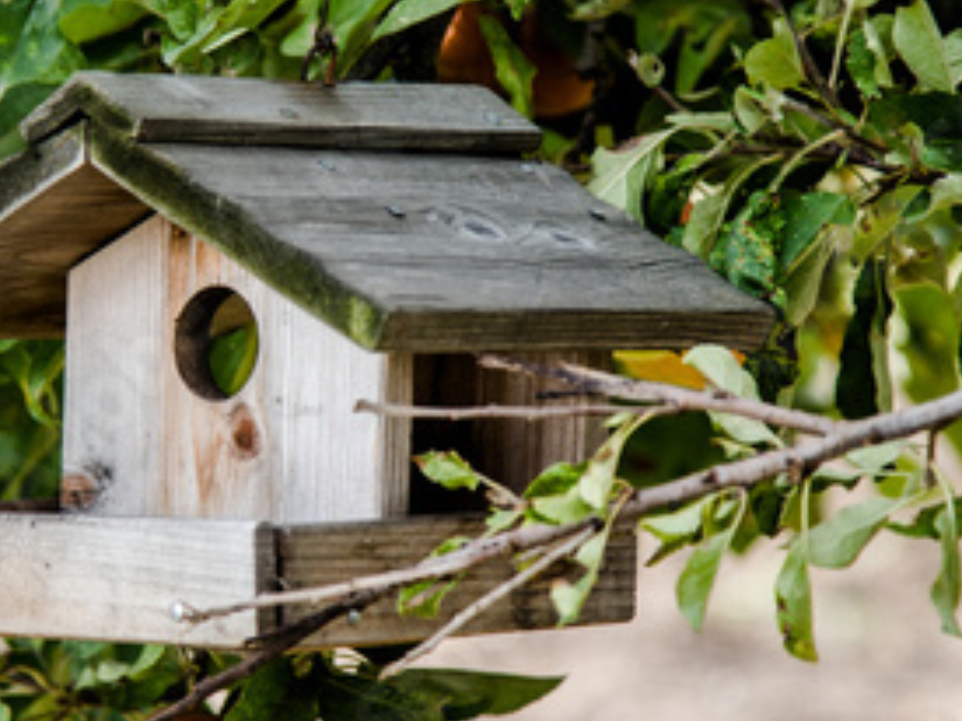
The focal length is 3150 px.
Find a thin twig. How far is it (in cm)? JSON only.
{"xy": [411, 572], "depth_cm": 104.1}
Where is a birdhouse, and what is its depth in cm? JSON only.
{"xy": [264, 348], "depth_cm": 123.3}
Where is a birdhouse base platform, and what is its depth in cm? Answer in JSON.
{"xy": [190, 572], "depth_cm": 118.0}
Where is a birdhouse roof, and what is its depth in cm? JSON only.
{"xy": [302, 222], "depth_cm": 116.6}
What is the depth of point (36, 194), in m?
1.25
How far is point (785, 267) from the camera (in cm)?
126.6
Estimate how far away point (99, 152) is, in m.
1.22
